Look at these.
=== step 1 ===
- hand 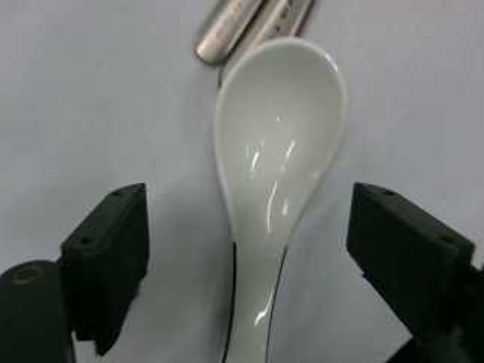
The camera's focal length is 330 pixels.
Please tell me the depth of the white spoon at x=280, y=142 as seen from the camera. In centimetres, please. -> Approx. 10.5 cm
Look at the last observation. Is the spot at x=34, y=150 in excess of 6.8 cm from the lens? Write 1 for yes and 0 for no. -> 1
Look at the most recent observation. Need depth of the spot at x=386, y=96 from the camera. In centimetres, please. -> Approx. 12.6 cm
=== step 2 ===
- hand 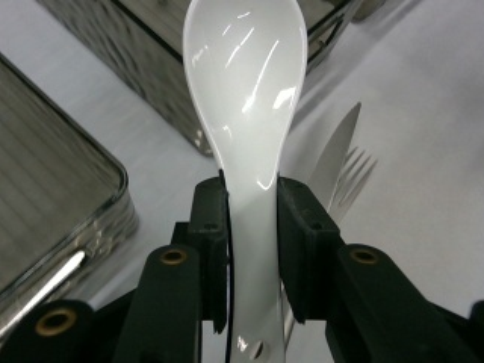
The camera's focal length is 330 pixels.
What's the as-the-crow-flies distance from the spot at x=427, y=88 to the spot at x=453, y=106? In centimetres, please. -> Approx. 2.6 cm
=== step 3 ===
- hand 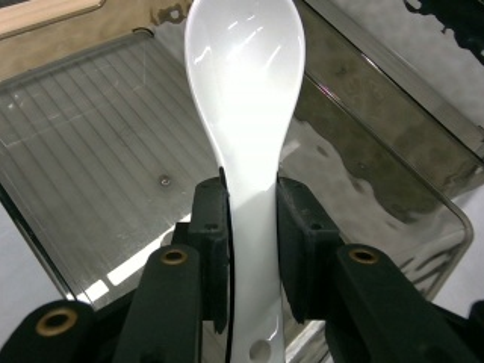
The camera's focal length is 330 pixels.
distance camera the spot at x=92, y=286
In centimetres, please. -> Approx. 17.1 cm
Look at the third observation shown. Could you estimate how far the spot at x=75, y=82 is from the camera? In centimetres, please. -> Approx. 22.7 cm
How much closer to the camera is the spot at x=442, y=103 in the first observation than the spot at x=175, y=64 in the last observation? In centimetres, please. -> 13.0 cm
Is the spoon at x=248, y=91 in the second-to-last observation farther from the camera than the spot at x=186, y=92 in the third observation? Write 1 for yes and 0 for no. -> 0
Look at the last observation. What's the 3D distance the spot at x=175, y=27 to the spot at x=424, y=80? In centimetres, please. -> Approx. 23.9 cm
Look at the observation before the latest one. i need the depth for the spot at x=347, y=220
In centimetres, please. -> Approx. 22.9 cm
